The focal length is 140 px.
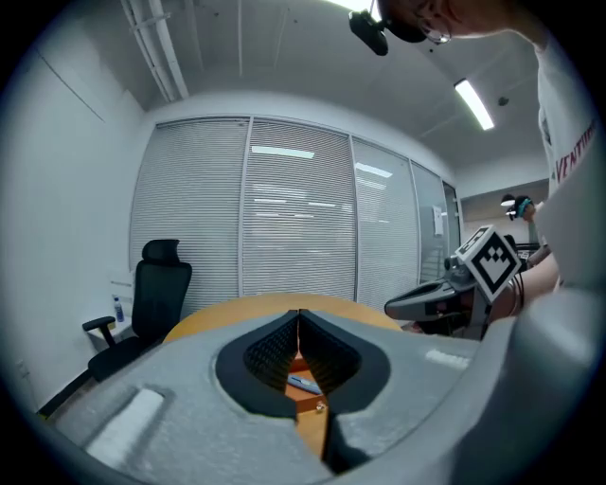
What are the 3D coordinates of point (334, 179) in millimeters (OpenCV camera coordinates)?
(339, -625, 1367)

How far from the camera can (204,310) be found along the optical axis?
671 mm

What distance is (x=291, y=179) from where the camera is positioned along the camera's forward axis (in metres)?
1.250

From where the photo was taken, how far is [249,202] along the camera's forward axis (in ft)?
3.773

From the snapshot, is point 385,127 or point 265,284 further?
point 385,127

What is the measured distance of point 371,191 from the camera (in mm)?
1486

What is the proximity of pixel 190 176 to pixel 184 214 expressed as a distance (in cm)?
34.9

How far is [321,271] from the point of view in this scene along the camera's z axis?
1.301m

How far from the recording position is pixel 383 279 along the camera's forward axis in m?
1.497

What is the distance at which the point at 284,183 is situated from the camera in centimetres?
123.4

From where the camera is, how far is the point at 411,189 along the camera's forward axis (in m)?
1.703

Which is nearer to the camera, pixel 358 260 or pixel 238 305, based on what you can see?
pixel 238 305

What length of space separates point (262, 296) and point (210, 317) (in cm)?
41.4

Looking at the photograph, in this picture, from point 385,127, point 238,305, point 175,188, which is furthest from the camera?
point 385,127

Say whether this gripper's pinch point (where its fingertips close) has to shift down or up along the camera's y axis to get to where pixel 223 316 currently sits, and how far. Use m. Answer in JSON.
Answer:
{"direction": "down", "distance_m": 0.342}

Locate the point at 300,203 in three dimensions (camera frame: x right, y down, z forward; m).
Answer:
(-0.007, -0.341, 1.267)

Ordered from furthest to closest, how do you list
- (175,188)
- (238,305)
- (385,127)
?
(385,127) > (175,188) > (238,305)

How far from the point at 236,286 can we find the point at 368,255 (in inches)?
52.43

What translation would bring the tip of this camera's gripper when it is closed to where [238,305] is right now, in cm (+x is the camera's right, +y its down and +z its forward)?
(-39.8, 34.7, 68.5)

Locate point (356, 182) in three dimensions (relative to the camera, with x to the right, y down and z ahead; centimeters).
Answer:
(59.5, -63.2, 142.4)

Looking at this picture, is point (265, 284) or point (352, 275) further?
point (352, 275)

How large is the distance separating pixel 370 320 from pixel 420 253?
1760 mm

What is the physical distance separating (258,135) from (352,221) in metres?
1.275

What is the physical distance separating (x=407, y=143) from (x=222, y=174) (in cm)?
275.0

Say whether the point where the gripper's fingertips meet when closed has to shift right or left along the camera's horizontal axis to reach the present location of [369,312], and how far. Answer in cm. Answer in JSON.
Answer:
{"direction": "right", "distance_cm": 37.3}

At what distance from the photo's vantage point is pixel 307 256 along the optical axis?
4.163 ft

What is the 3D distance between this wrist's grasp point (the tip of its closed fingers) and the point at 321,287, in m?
1.262
